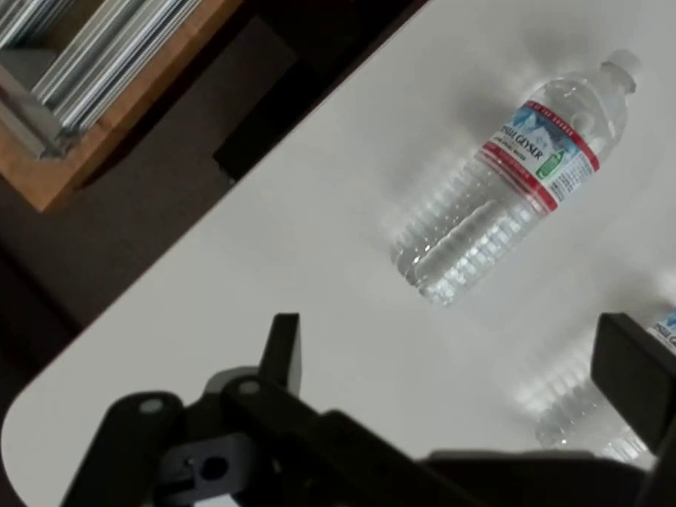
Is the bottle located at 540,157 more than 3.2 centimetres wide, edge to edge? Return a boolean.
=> true
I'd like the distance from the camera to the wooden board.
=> I'd say 50.1 centimetres.
